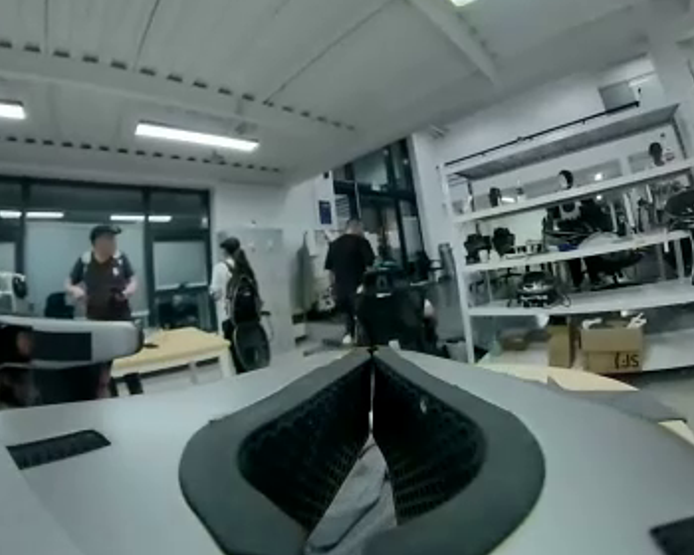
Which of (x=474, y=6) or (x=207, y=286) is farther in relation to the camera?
(x=207, y=286)

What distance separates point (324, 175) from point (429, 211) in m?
3.846

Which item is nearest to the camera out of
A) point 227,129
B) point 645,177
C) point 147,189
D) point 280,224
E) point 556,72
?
point 645,177

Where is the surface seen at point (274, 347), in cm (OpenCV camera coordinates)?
(-101.4, 100.5, 428.1)

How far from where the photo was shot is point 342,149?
3.813m

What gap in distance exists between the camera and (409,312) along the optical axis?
205.4 centimetres

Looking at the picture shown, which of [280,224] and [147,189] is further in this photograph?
[280,224]

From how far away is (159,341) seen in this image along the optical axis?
6.938 ft

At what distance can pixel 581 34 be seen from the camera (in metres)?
1.592

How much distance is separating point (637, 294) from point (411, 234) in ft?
20.982

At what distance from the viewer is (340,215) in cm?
618.7

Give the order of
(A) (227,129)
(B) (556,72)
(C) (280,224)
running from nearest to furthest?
(B) (556,72) → (A) (227,129) → (C) (280,224)

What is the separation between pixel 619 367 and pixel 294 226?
468.2 cm

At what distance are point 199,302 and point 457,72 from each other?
4.459 m

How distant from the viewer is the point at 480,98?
2.430 metres

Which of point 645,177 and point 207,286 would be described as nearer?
point 645,177

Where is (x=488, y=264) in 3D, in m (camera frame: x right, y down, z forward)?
(1.115, -0.072, 2.234)

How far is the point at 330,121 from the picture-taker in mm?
3230

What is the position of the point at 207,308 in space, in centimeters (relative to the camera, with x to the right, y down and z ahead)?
(-206.1, 50.5, 436.1)

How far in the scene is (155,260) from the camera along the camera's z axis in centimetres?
391.3

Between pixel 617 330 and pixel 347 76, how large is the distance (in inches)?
115.35

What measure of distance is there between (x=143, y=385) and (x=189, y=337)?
164.3 centimetres

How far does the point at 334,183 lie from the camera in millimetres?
6053
